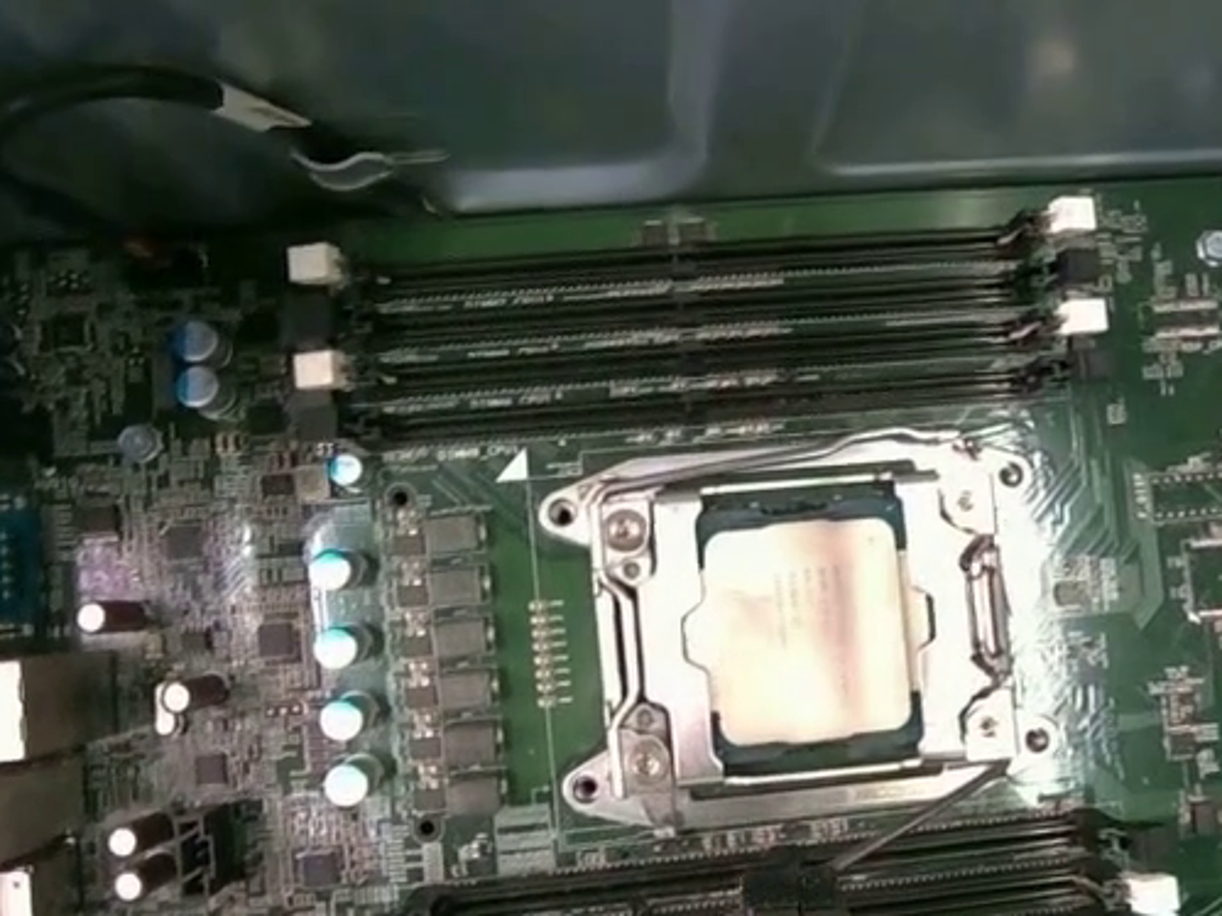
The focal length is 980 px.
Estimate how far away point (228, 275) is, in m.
0.195
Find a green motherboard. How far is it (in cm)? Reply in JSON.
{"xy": [694, 535], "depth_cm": 19.3}
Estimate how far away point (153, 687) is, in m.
0.189
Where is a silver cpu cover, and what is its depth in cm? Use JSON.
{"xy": [792, 633], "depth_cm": 19.3}
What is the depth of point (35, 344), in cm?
19.1
